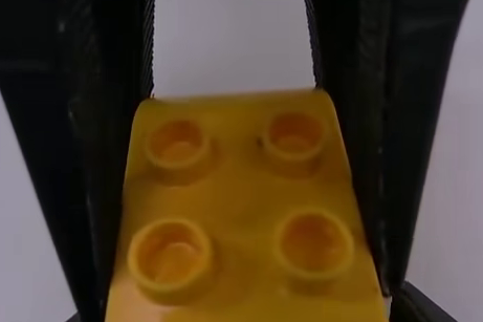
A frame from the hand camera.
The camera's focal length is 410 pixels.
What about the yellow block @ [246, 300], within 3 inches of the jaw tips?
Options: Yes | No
Yes
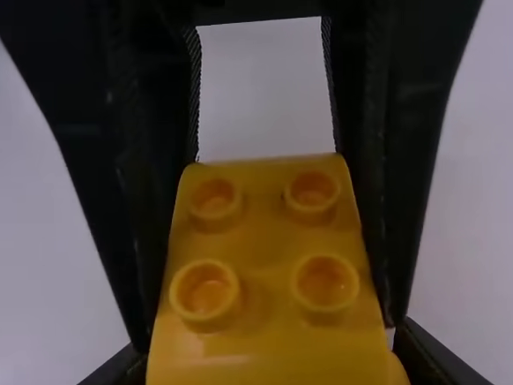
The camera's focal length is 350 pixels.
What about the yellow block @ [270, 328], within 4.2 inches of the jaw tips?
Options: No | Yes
Yes
